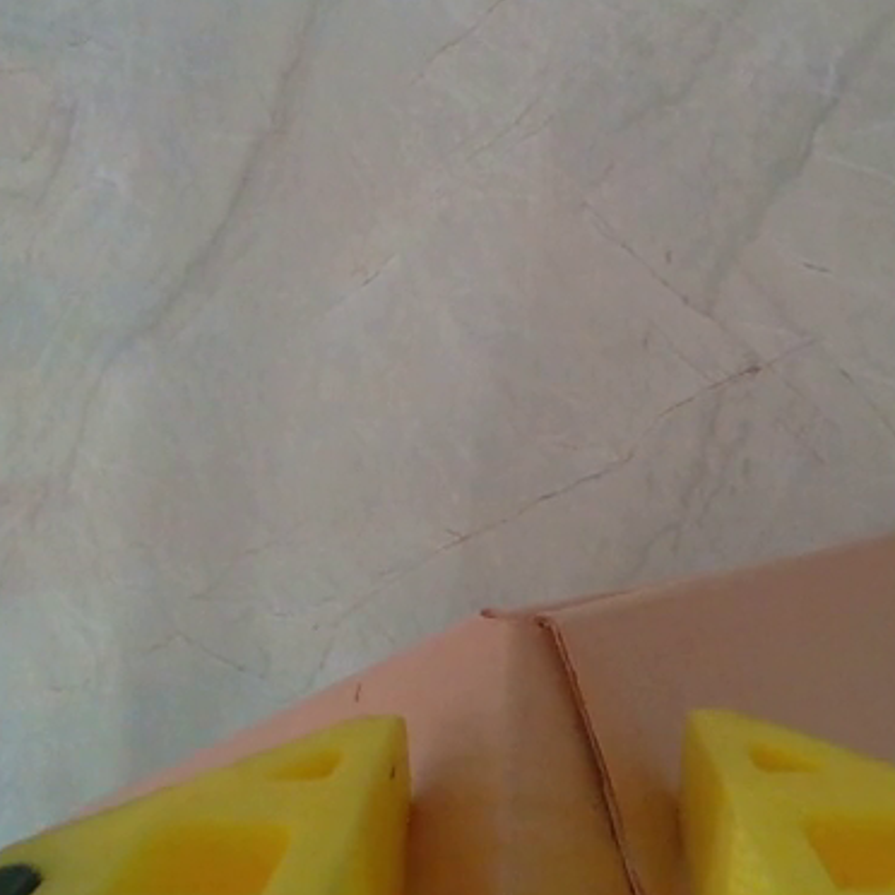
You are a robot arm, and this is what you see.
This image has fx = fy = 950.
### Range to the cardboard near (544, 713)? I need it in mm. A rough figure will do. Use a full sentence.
The cardboard near (544, 713) has a depth from the camera of 91 mm.

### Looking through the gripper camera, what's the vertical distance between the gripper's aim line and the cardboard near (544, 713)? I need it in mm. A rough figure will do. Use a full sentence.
According to the wrist camera, the cardboard near (544, 713) sits relative to the claw's center line at 6 mm up.

